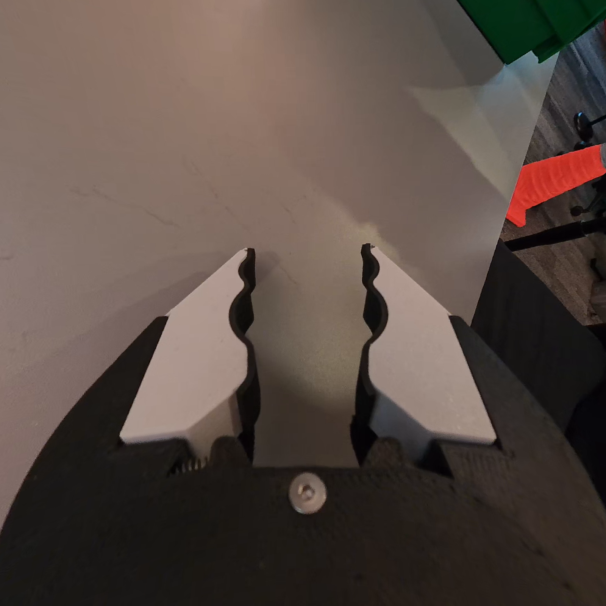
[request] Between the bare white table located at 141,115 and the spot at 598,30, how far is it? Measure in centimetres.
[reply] About 514.8 cm.
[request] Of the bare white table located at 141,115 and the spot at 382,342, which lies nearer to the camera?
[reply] The spot at 382,342.
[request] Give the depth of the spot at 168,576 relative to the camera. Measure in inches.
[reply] About 1.7 in.
